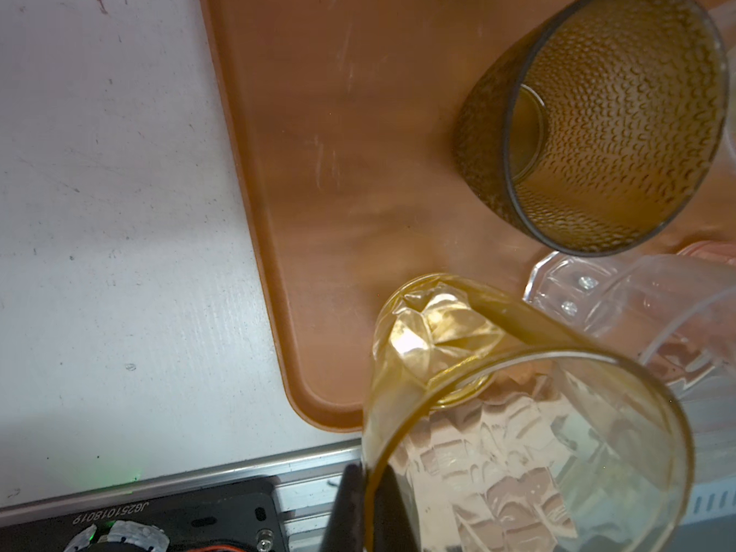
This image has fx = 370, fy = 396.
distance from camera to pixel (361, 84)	17.2 cm
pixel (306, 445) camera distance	23.2 cm
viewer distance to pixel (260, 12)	15.9 cm
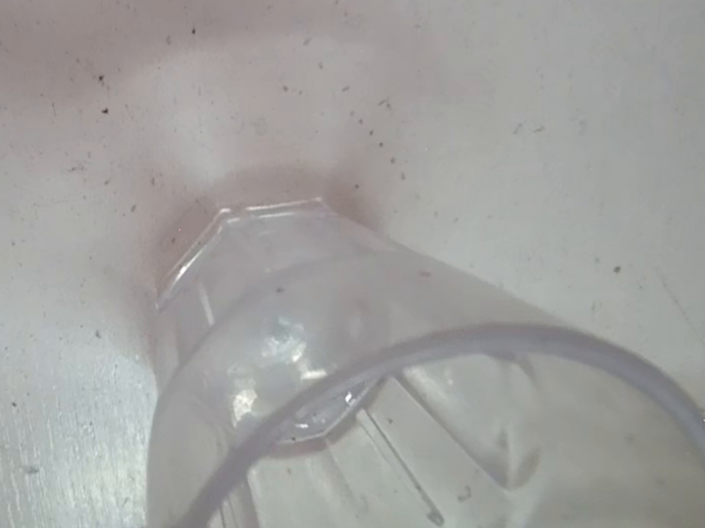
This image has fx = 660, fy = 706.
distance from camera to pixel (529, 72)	18.4 cm
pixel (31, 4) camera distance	13.1 cm
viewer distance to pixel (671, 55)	19.7 cm
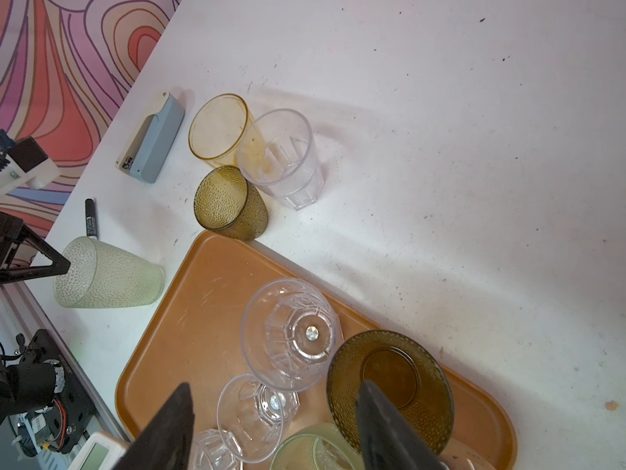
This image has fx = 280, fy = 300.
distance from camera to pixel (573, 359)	25.7 cm
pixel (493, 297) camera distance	28.1 cm
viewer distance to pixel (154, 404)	33.5 cm
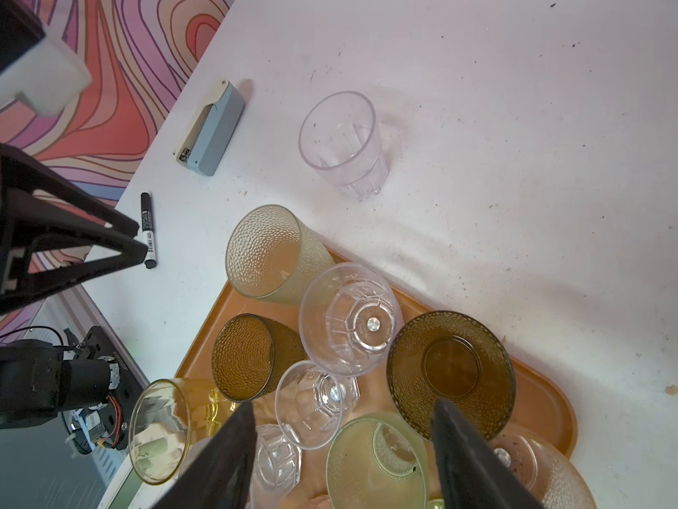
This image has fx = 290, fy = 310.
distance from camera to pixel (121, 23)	51.8 cm
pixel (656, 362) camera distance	21.7 cm
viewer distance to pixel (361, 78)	40.2 cm
